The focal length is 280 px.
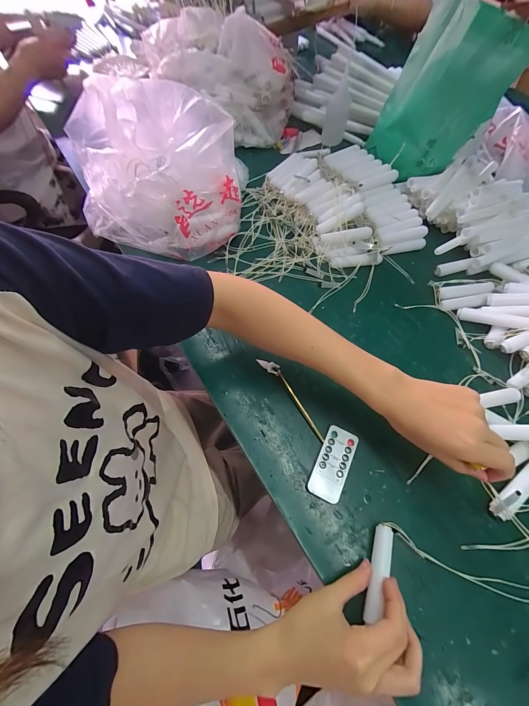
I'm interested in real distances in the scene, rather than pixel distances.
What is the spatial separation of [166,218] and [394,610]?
54.3 centimetres

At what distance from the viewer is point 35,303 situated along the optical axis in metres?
0.203

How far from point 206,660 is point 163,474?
0.242 m

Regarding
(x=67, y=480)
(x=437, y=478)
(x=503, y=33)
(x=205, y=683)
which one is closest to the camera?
(x=67, y=480)

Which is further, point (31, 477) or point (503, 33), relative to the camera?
point (503, 33)

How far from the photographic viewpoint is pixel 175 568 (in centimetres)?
47.9

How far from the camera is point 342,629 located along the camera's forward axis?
23.9 cm

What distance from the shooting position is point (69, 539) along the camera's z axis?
22.0 cm

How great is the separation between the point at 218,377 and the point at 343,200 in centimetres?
38.7

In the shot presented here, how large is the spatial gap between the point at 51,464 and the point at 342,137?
2.792 feet

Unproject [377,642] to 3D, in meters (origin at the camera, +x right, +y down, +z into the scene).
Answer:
(0.091, 0.235, 0.227)

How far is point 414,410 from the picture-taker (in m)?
0.264

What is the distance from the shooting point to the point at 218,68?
59.1 centimetres

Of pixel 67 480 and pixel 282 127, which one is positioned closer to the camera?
pixel 67 480

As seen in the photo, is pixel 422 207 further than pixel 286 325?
Yes

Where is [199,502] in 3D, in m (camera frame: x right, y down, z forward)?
(-0.120, 0.275, 0.515)

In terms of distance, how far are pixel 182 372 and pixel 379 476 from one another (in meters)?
0.892

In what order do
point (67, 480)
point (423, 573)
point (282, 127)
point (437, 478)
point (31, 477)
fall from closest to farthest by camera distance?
point (31, 477) → point (67, 480) → point (423, 573) → point (437, 478) → point (282, 127)

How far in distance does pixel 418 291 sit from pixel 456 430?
11.60 inches

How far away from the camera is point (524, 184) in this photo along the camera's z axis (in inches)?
22.65

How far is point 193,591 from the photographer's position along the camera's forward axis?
510 mm

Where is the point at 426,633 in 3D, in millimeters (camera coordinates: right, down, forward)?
(159, 275, 274)

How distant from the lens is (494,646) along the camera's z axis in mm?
273
